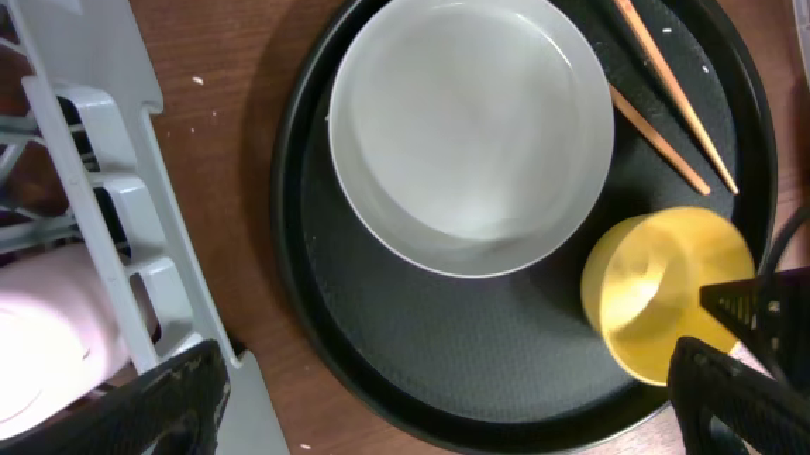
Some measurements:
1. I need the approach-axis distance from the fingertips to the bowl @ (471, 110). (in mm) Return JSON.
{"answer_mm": 228}
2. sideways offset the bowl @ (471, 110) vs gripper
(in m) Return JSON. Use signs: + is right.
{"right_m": 0.013}
